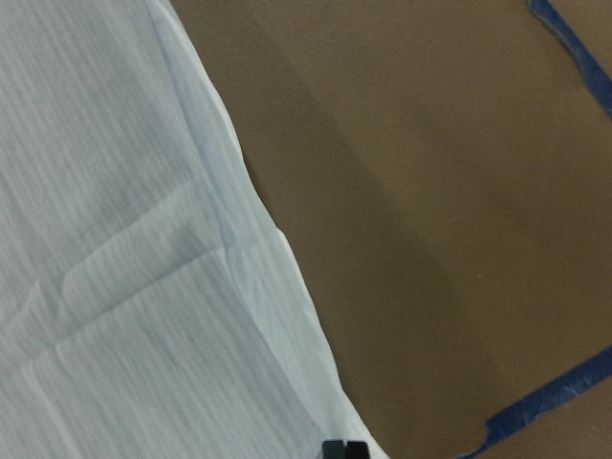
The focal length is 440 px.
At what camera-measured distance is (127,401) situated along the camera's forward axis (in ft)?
0.671

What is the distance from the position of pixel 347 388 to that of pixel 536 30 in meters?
0.179

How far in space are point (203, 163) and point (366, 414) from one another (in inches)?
5.35

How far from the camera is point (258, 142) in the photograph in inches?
8.19

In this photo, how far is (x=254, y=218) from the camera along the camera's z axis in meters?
0.204

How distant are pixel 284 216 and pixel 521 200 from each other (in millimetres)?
104

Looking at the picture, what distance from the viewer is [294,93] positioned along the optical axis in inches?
8.18

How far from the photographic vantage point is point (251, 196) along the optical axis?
20.6 cm

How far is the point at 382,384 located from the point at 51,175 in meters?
0.186

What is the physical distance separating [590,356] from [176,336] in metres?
0.180

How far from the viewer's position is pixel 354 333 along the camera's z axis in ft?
0.642

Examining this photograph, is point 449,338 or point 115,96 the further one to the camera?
point 115,96

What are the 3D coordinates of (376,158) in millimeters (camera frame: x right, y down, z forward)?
(31, -32, 200)

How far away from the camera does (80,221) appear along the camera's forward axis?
0.701 feet

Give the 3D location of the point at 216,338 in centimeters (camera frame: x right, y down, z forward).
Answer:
(-4.2, 5.1, 20.3)

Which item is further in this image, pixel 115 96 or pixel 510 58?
pixel 115 96

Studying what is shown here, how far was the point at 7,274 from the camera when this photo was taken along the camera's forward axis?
213 mm

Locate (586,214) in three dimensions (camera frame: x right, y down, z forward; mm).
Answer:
(118, -6, 186)

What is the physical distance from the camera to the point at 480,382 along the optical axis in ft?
0.613

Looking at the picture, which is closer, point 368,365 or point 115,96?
point 368,365

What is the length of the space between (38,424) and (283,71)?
20.3cm
